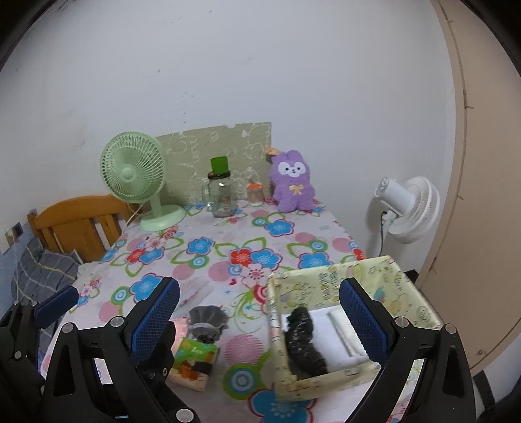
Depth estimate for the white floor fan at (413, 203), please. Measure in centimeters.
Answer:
It's roughly 59.6 centimeters from the lens.
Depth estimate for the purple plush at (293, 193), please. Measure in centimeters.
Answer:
It's roughly 61.1 centimeters from the lens.
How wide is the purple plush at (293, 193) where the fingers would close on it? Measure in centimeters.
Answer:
Just about 11.8 centimeters.
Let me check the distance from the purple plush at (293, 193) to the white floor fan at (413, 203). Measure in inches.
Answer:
roughly 18.9 inches
